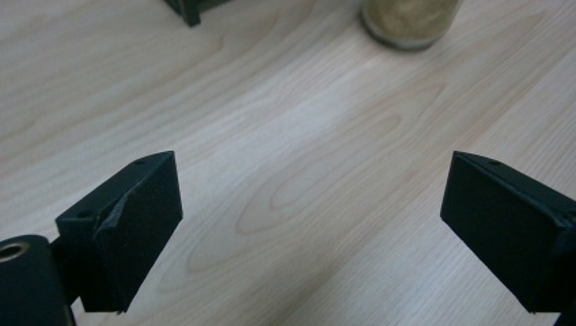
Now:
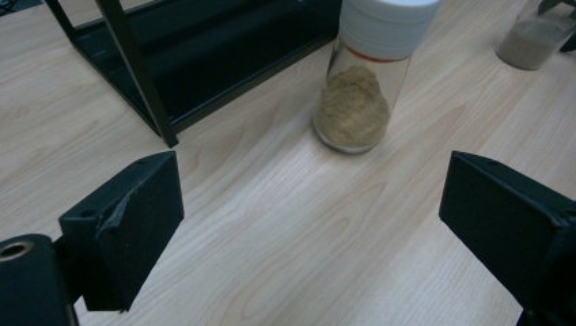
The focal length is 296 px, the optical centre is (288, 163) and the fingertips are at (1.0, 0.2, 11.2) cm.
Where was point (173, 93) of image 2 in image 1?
out of view
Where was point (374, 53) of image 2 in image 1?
out of view
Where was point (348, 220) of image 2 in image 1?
[400, 118]
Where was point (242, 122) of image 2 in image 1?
[276, 9]
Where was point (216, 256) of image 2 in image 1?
[241, 140]
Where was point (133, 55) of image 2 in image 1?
out of view
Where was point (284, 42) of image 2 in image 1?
out of view
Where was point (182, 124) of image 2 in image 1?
[207, 2]
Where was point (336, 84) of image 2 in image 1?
out of view
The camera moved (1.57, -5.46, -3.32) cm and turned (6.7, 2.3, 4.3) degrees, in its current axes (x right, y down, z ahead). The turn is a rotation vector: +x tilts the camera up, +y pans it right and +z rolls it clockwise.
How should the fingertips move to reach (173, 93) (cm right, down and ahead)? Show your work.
Match in image 1: out of view, so can't triangulate
Depth ≈ 27.7 cm
Right of the camera = (x − centre x) × depth / focal length = (173 − 288) × 27.7 / 296 = -10.8 cm
Down from the camera = (y − centre y) × depth / focal length = (93 − 163) × 27.7 / 296 = -6.6 cm
Offset = (right, down, depth) − fingertips = (-10.8, -6.6, 27.7) − (1.0, 0.2, 11.2) = (-11.8, -6.8, 16.5) cm
Between the fingers? no
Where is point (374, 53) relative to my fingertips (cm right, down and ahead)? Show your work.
Match in image 1: out of view, so can't triangulate
Depth ≈ 19.2 cm
Right of the camera = (x − centre x) × depth / focal length = (374 − 288) × 19.2 / 296 = 5.6 cm
Down from the camera = (y − centre y) × depth / focal length = (53 − 163) × 19.2 / 296 = -7.1 cm
Offset = (right, down, depth) − fingertips = (5.6, -7.1, 19.2) − (1.0, 0.2, 11.2) = (4.6, -7.3, 8.0) cm
Between the fingers? no
